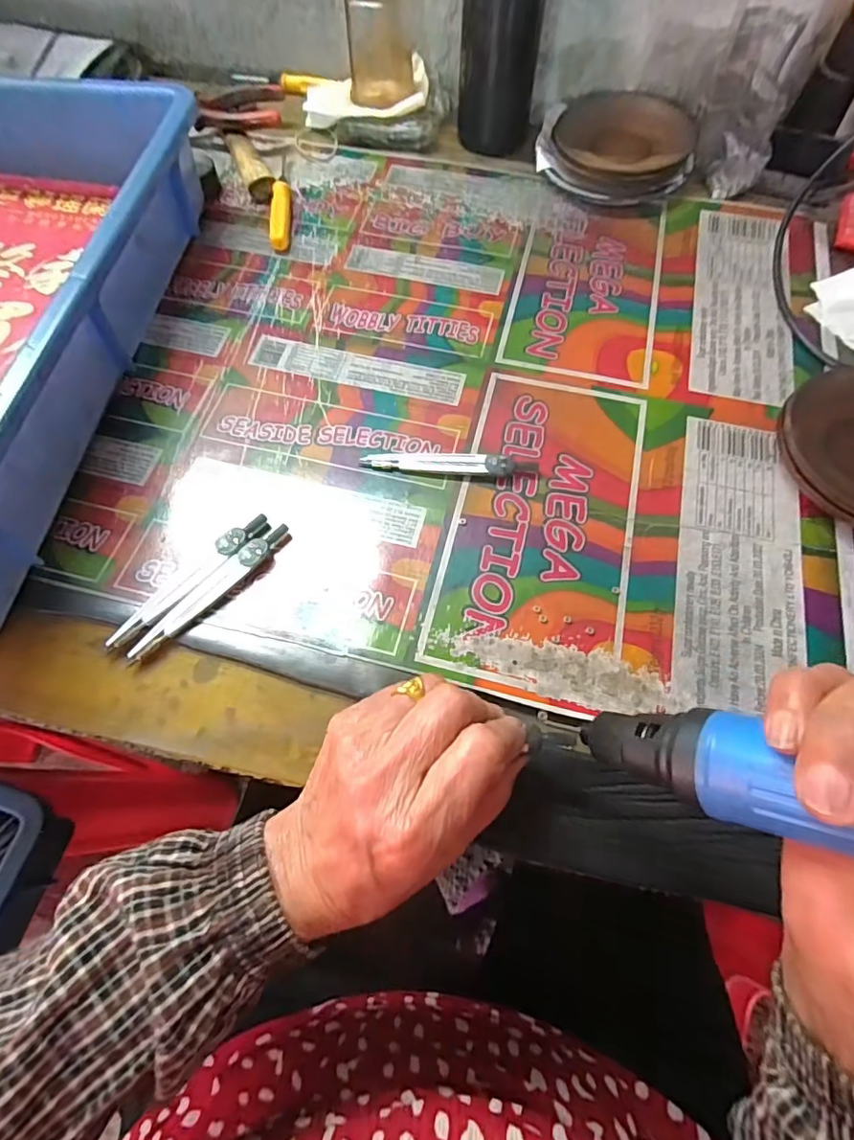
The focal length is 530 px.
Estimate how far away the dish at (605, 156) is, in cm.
47.3
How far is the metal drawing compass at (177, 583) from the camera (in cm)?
30.5
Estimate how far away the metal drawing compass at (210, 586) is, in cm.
30.3
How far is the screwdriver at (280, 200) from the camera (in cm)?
45.1
